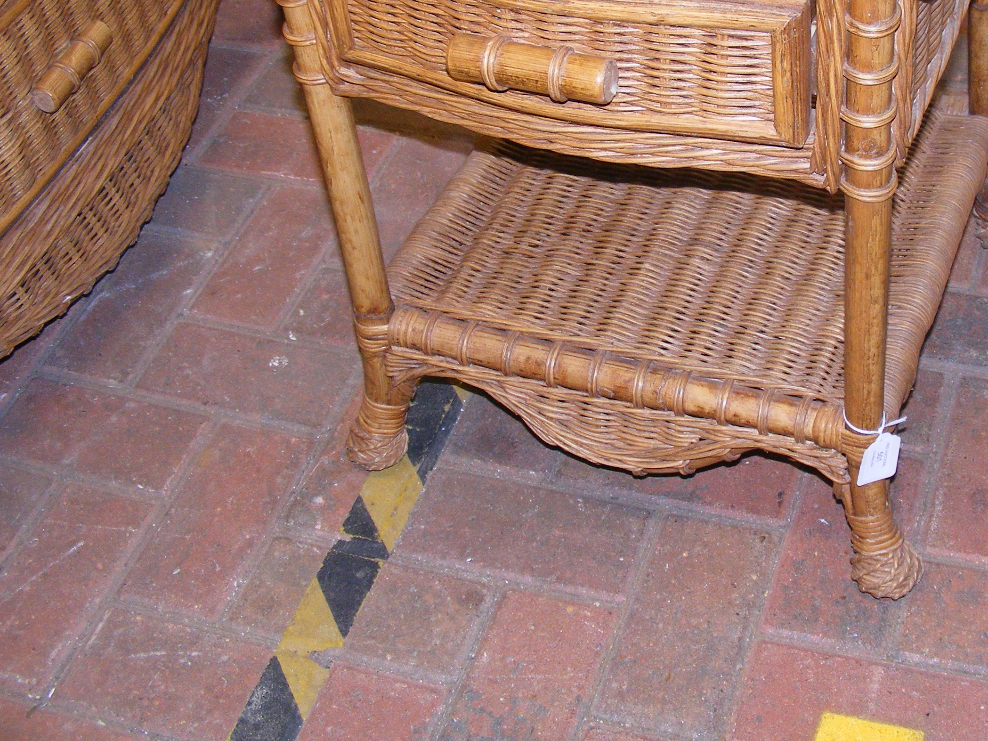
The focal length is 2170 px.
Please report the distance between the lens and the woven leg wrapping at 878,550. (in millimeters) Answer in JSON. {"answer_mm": 1846}
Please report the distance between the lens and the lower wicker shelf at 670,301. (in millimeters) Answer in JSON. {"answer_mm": 1879}
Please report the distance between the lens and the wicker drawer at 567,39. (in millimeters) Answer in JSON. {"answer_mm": 1566}
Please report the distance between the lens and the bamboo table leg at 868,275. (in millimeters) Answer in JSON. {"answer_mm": 1642}
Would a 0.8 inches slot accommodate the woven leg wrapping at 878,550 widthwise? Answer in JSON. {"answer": false}
